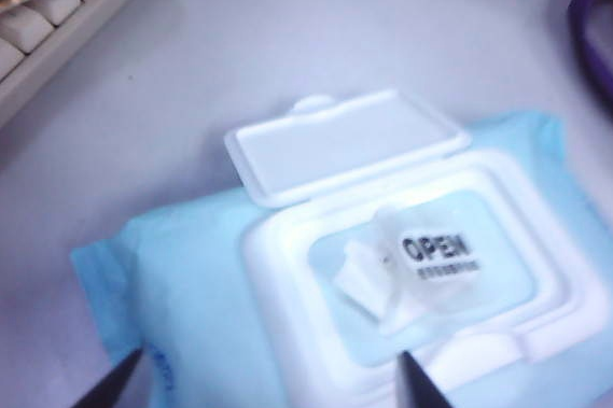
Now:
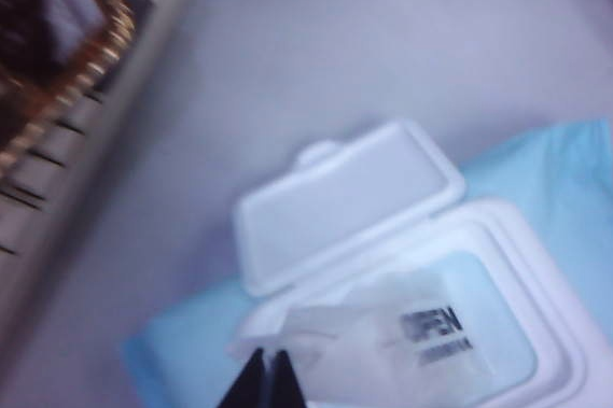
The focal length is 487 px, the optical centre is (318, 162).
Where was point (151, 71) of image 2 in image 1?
[128, 1]
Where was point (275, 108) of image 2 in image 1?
[260, 64]
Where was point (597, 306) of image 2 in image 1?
[577, 249]
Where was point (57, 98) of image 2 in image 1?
out of view
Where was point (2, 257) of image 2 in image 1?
out of view
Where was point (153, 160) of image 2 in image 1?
[119, 86]
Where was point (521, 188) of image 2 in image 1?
[514, 149]
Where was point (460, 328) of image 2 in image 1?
[470, 253]
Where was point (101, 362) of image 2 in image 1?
[23, 289]
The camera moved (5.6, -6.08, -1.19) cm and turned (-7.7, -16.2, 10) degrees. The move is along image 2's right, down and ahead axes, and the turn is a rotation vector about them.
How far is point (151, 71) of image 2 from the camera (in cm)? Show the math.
Same point in image 1: (128, 1)
Lens distortion: small
With the camera's turn undone = (128, 1) rotated by (7.7, 16.2, -10) degrees = (239, -37)
Parallax in y = -37 - 71 = -108 px
Pixels from centre = -37 - 162 = -199 px
Depth = (focal length * move down - pixels from centre * move ahead) / parallax = (487 * (-6.08) - (-199) * (-1.19)) / (-108) = (-2960.96 - 236.81) / (-108) = -3197.77 / (-108) = 29.6 cm
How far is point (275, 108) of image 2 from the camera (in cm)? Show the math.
Same point in image 1: (260, 64)
Lens distortion: small
With the camera's turn undone = (260, 64) rotated by (7.7, 16.2, -10) degrees = (376, -7)
Parallax in y = -7 - 108 = -115 px
Pixels from centre = -7 - 162 = -169 px
Depth = (focal length * move down - pixels from centre * move ahead) / parallax = (487 * (-6.08) - (-169) * (-1.19)) / (-115) = (-2960.96 - 201.11) / (-115) = -3162.07 / (-115) = 27.5 cm
